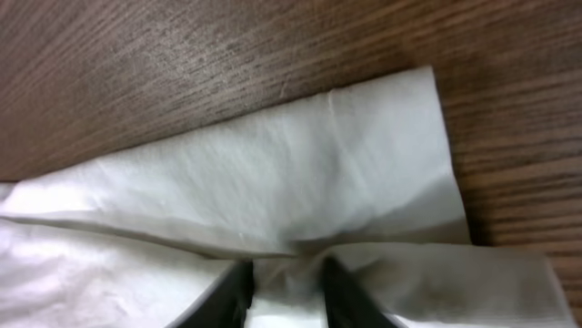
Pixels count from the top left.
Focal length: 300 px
1. find the forward offset of the white cloth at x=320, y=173 from the fingertips along the gripper's axis
Tell me briefly.
Still 1.0 cm.
2. If the gripper were to line up with the white cloth, would it shift left or right? Tell me briefly.
Right, as far as I can tell.
3. Which vertical adjustment, up or down in the camera picture, aims the jaws straight at the white cloth? Tell me briefly.
In the picture, up.
